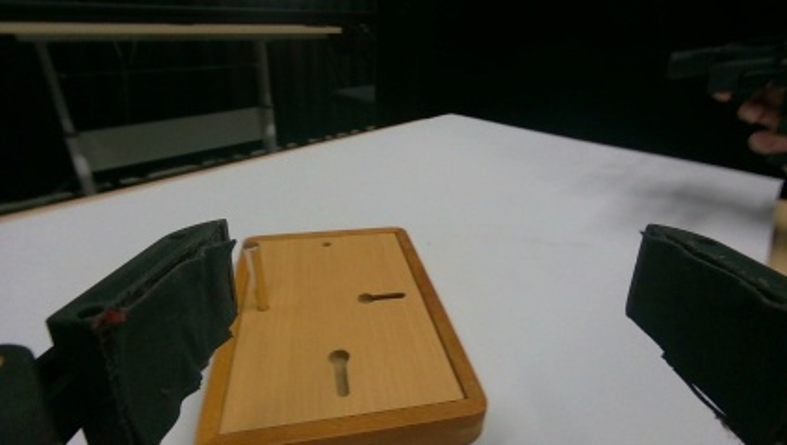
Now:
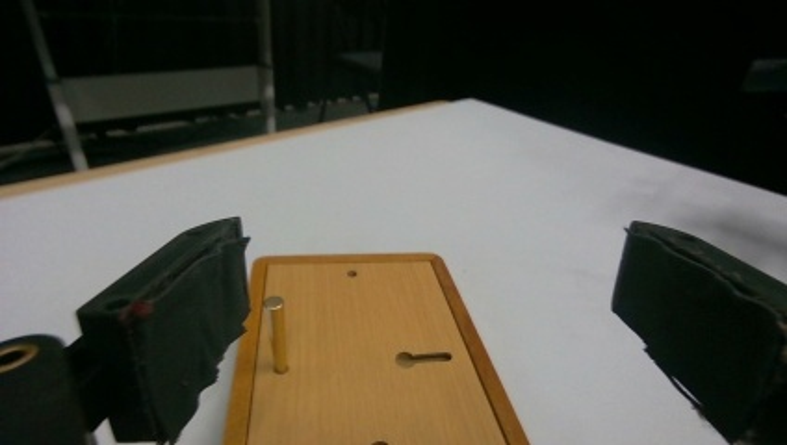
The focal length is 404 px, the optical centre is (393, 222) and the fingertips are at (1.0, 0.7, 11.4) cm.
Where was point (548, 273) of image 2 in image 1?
[509, 242]
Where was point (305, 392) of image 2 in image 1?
[281, 322]
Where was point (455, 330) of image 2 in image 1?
[410, 277]
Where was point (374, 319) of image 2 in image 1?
[342, 273]
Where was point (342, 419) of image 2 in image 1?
[310, 338]
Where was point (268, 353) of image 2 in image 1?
[252, 297]
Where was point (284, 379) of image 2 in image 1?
[265, 314]
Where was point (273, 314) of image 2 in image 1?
[252, 255]
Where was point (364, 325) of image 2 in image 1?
[334, 277]
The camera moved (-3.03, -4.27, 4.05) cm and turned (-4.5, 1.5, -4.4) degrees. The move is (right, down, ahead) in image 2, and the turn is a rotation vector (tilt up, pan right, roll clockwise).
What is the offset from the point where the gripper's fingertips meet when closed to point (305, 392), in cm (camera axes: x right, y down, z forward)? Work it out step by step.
Match in image 1: (281, 322)
Lens distortion: small
With the camera's turn undone = (281, 322) rotated by (4.5, -1.5, 4.4) degrees = (265, 280)
Shift in y = 280 - 392 = -112 px
Pixels from centre = 280 - 222 = 58 px
Depth = (focal length * move down - pixels from centre * move ahead) / shift = (404 * (-4.27) - 58 * 4.05) / (-112) = (-1725.08 - 234.9) / (-112) = -1959.98 / (-112) = 17.5 cm
Right of the camera = (x - centre x) * depth / focal length = (305 - 393) * 17.5 / 404 = -3.8 cm
Down from the camera = (y - centre y) * depth / focal length = (392 - 222) * 17.5 / 404 = 7.4 cm
Offset = (right, down, depth) - fingertips = (-3.8, 7.4, 17.5) - (1.0, 0.7, 11.4) = (-4.8, 6.7, 6.1) cm
Would the fingertips close on that exact spot? no
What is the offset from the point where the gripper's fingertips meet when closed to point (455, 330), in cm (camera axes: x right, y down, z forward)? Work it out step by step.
Match in image 1: (410, 277)
Lens distortion: small
With the camera's turn undone = (410, 277) rotated by (4.5, -1.5, 4.4) degrees = (396, 246)
Shift in y = 246 - 330 = -84 px
Pixels from centre = 246 - 222 = 24 px
Depth = (focal length * move down - pixels from centre * move ahead) / shift = (404 * (-4.27) - 24 * 4.05) / (-84) = (-1725.08 - 97.2) / (-84) = -1822.28 / (-84) = 21.7 cm
Right of the camera = (x - centre x) * depth / focal length = (455 - 393) * 21.7 / 404 = 3.3 cm
Down from the camera = (y - centre y) * depth / focal length = (330 - 222) * 21.7 / 404 = 5.8 cm
Offset = (right, down, depth) - fingertips = (3.3, 5.8, 21.7) - (1.0, 0.7, 11.4) = (2.3, 5.1, 10.3) cm
Would the fingertips close on that exact spot? no
